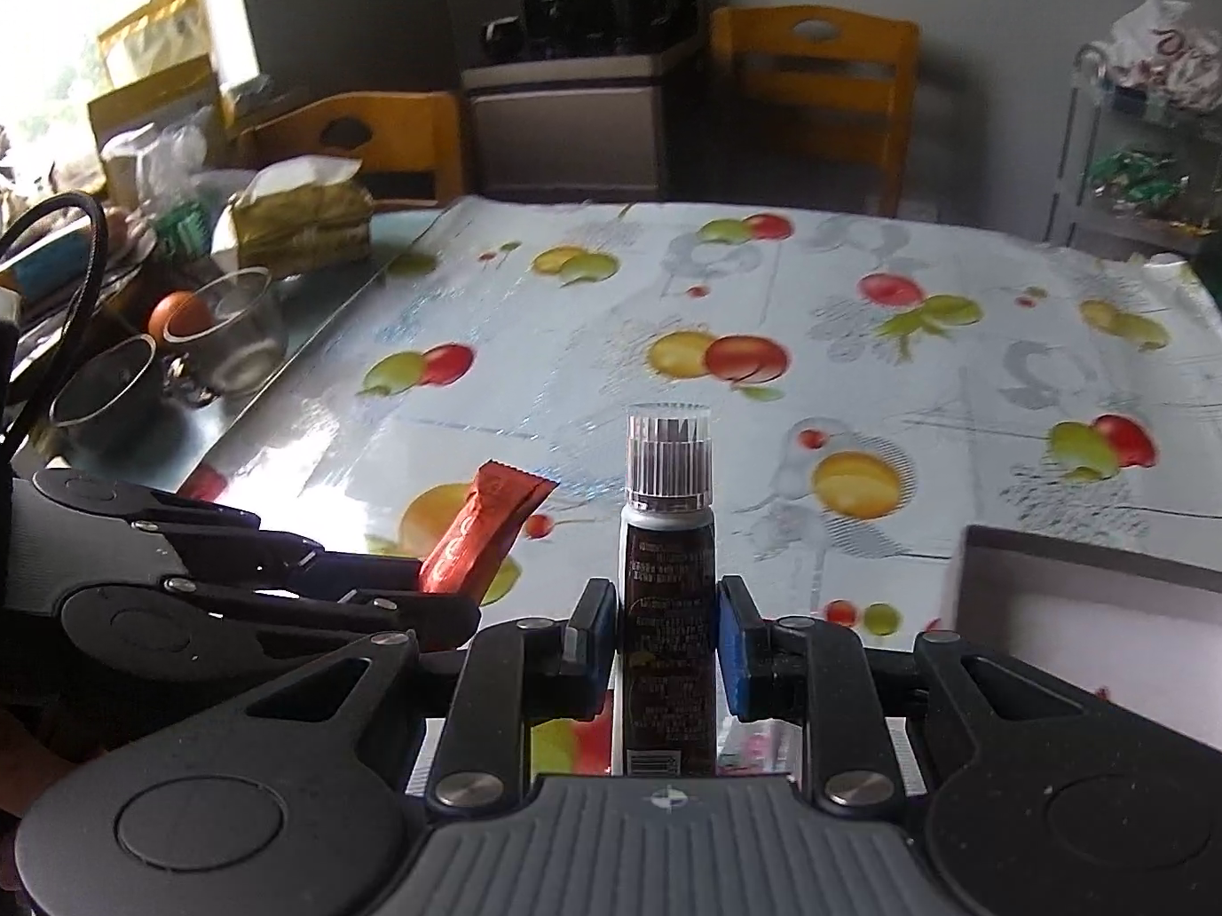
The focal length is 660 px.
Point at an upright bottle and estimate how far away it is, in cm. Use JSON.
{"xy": [667, 624], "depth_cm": 12.5}
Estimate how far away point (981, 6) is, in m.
1.058
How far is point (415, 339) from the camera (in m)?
0.527
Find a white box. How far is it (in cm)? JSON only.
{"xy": [1123, 624], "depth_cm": 27.9}
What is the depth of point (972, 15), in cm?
107.9
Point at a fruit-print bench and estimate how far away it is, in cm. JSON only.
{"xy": [964, 394], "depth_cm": 43.1}
